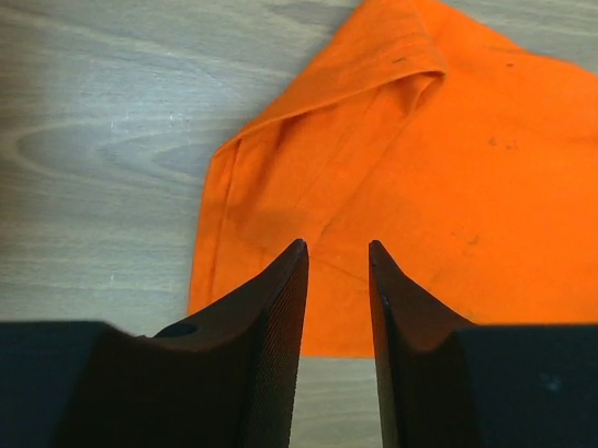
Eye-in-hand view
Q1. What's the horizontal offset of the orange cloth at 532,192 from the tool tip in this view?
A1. Best guess: 10.5 cm to the right.

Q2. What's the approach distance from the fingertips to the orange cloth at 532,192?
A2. 7.3 cm ahead.

